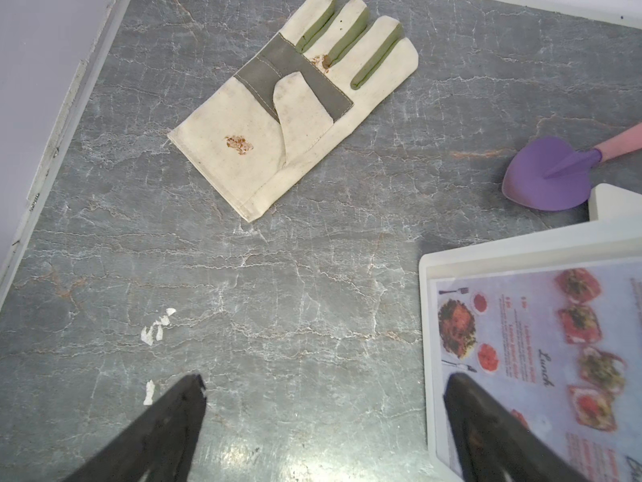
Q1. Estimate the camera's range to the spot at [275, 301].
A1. About 25.9 centimetres

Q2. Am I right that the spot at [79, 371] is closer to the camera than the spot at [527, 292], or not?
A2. No

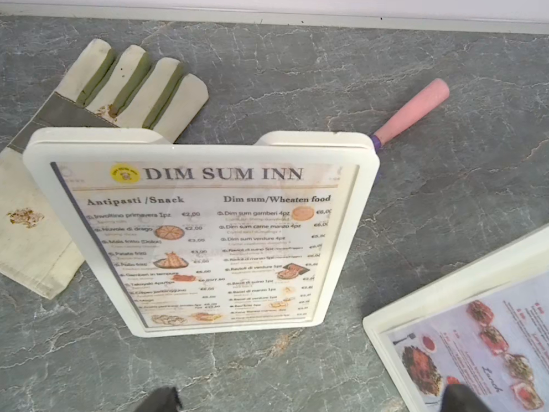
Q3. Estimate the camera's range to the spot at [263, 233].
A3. About 23.3 centimetres

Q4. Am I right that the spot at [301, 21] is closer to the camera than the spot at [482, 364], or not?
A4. No

